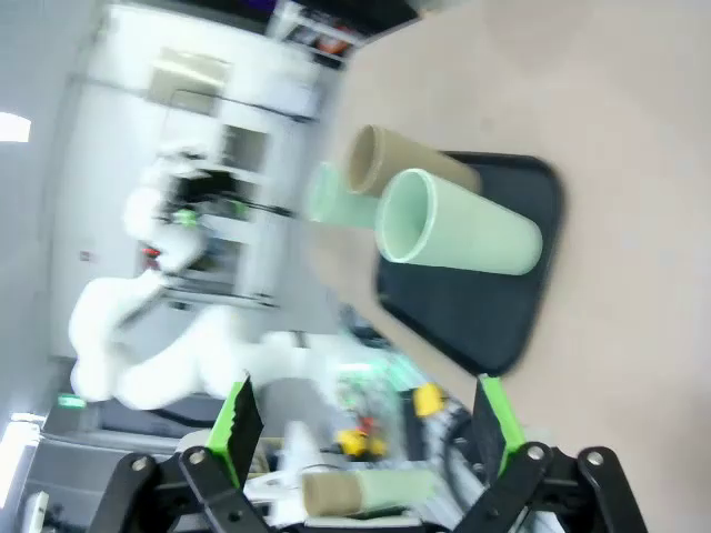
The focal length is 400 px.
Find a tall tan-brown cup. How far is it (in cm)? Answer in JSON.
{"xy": [381, 152], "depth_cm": 42.0}
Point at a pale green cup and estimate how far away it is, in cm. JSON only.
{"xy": [433, 222], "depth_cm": 32.6}
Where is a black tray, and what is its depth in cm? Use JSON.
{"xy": [474, 315], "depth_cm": 48.4}
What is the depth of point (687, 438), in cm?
23.1
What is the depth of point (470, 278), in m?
0.499
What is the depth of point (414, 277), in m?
0.607
